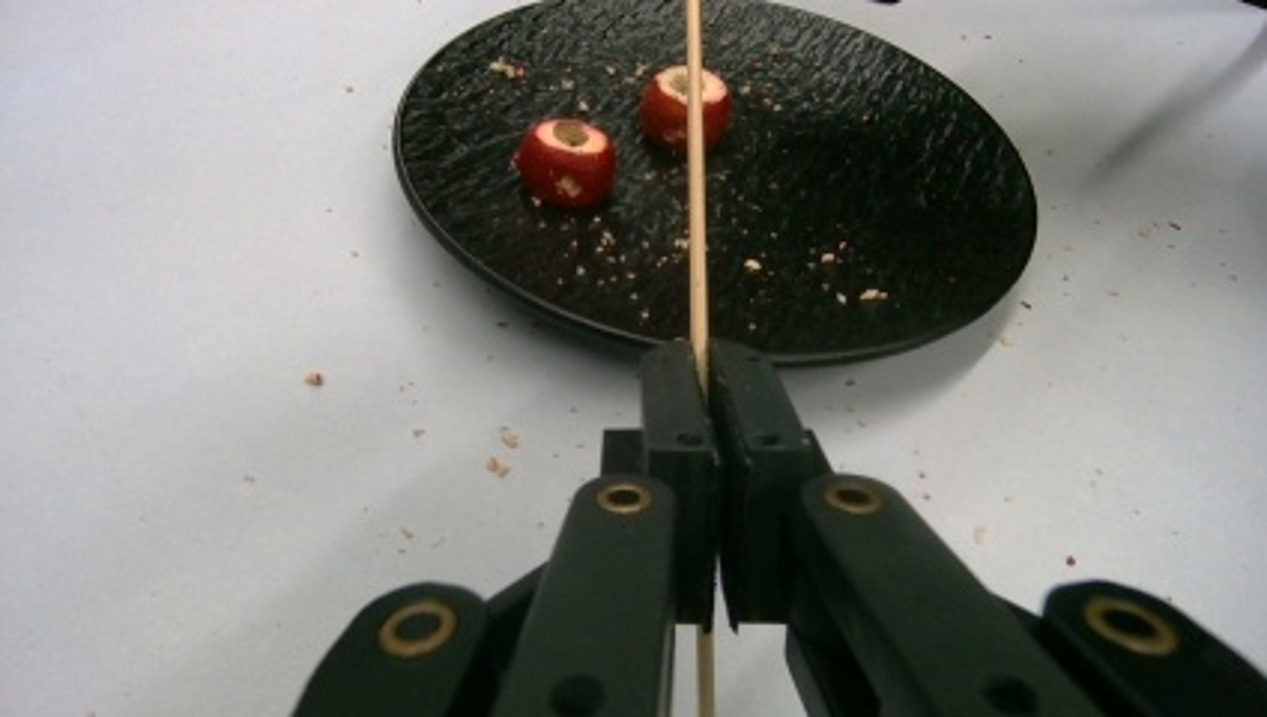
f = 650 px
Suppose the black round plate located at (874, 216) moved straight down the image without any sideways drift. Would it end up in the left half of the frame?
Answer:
no
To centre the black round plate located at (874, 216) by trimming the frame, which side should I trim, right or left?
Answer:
left
